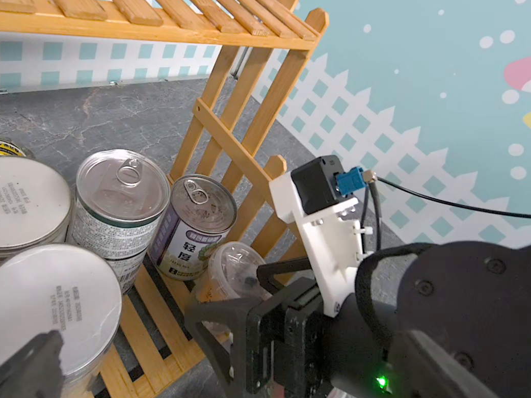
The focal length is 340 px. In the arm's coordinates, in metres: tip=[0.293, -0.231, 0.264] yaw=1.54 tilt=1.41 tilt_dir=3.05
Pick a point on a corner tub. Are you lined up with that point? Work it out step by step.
Corner tub: at (233, 268)
Where the gripper would land if lowered vertically: below the picture
Gap right in the picture ~ 0.074 m
Gap up in the picture ~ 0.160 m
Picture right, in the arm's axes = (cos(yaw), sin(yaw)) = (cos(1.54), sin(1.54)) = (0.031, 1.000)
Picture up, in the arm's axes = (-sin(yaw), cos(yaw)) = (-1.000, 0.031)
Move = gap right * picture right + gap up * picture up = 0.074 * (0.031, 1.000) + 0.160 * (-1.000, 0.031) = (-0.158, 0.079) m
Target = tip + move = (0.293, -0.231) + (-0.158, 0.079) = (0.135, -0.152) m
Distance to move = sqrt((-0.158)**2 + 0.079**2) = 0.177 m
Lined up (within 0.02 m)? 0.177 >= 0.02, so no
